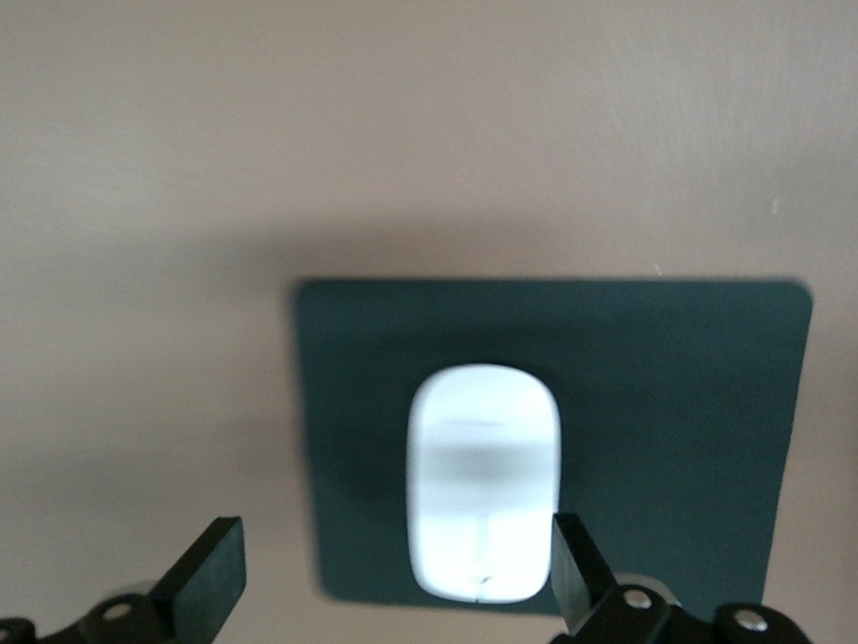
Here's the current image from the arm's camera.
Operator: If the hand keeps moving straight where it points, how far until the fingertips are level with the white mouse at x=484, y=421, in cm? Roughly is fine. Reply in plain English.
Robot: The approach depth from the fingertips to the white mouse at x=484, y=421 is about 4 cm.
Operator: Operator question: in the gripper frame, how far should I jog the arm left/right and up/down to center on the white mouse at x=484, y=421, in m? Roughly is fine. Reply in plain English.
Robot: The in-plane displacement from the gripper axis to the white mouse at x=484, y=421 amounts to 0.03 m right and 0.02 m up.
